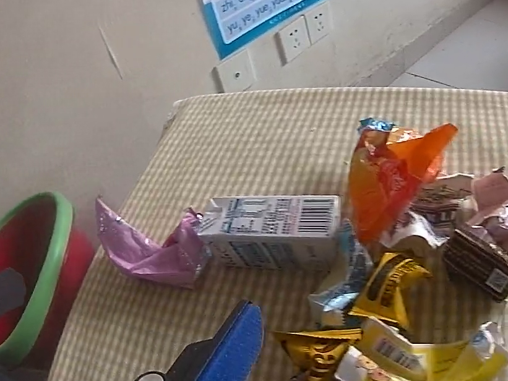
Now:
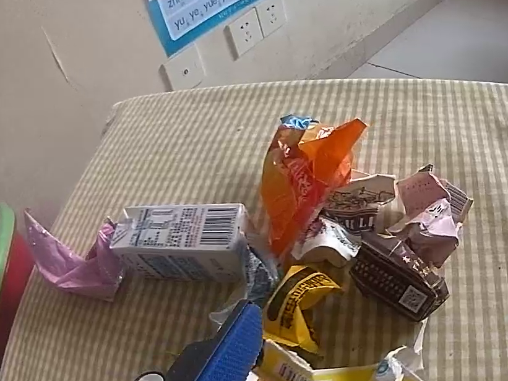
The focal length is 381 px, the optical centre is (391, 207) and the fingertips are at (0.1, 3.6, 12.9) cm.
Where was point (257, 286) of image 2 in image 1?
[355, 270]
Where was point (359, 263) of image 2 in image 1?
[452, 249]
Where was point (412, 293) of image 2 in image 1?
[497, 275]
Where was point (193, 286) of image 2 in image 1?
[279, 273]
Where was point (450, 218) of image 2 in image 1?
out of view
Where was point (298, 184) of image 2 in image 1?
[390, 180]
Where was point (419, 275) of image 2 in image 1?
[504, 260]
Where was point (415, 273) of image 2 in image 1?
[501, 258]
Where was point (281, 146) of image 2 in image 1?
[367, 146]
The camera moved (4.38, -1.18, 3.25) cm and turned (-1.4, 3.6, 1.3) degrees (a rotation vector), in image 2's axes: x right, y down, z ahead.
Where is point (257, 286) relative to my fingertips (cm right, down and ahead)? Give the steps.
Match in image 1: (355, 270)
Lens distortion: too large to triangulate
Depth by eye ≈ 22.0 cm
Right of the camera ≈ -8.2 cm
Down from the camera ≈ 4.9 cm
From the fingertips = (right, down, depth) − fingertips = (-8.2, 4.9, 22.0) − (0.1, 3.6, 12.9) = (-8.3, 1.3, 9.1) cm
Would closing now pinch that exact spot? no
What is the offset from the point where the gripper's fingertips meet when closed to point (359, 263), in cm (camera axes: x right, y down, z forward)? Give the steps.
Match in image 1: (452, 249)
Lens distortion: small
With the camera's turn undone = (452, 249) rotated by (1.4, -3.6, -1.3) degrees = (428, 238)
Parallax in x = 428 − 359 = 69 px
Pixels from centre = 428 − 391 = 37 px
Depth = (focal length × move right − pixels from centre × move ahead) / parallax = (381 × 4.38 − 37 × 3.25) / 69 = (1668.78 − 120.25) / 69 = 1548.53 / 69 = 22.4 cm
Right of the camera = (x − centre x) × depth / focal length = (359 − 391) × 22.4 / 381 = -1.9 cm
Down from the camera = (y − centre y) × depth / focal length = (263 − 207) × 22.4 / 381 = 3.3 cm
From the fingertips = (right, down, depth) − fingertips = (-1.9, 3.3, 22.4) − (0.1, 3.6, 12.9) = (-2.0, -0.3, 9.5) cm
Would closing now pinch that exact spot? no
